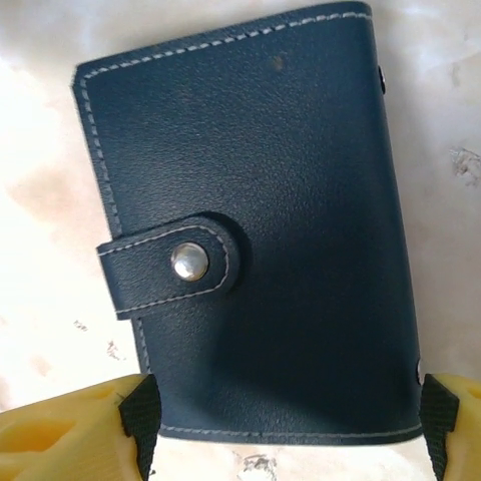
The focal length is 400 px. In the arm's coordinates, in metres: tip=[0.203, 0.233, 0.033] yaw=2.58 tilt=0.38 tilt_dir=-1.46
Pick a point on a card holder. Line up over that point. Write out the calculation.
Card holder: pixel (254, 260)
Where the gripper would land: (299, 376)
Offset right in the image ~ -0.011 m
Offset up in the image ~ 0.031 m
Image right, in the arm's axes = (cos(yaw), sin(yaw)) = (cos(2.58), sin(2.58)) = (-0.846, 0.533)
Image up, in the arm's axes = (-sin(yaw), cos(yaw)) = (-0.533, -0.846)
Move = offset right * image right + offset up * image up = -0.011 * (-0.846, 0.533) + 0.031 * (-0.533, -0.846) = (-0.007, -0.032) m
New position = tip + move = (0.203, 0.233) + (-0.007, -0.032) = (0.196, 0.201) m
Length of the move = sqrt((-0.007)**2 + (-0.032)**2) = 0.033 m
Lined up before moving (within 0.02 m)? 0.033 >= 0.02, so no
